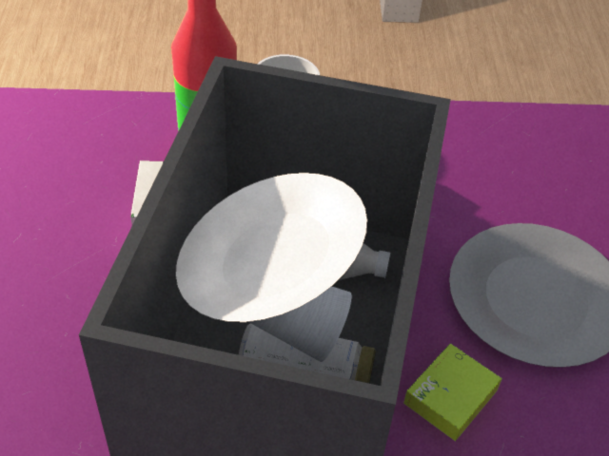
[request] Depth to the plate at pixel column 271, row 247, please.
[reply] 83.7 cm
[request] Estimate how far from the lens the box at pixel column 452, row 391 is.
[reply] 91.1 cm
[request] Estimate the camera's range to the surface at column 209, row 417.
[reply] 76.0 cm
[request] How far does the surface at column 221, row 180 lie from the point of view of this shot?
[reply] 104.7 cm
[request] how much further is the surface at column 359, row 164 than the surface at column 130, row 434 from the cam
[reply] 18.9 cm
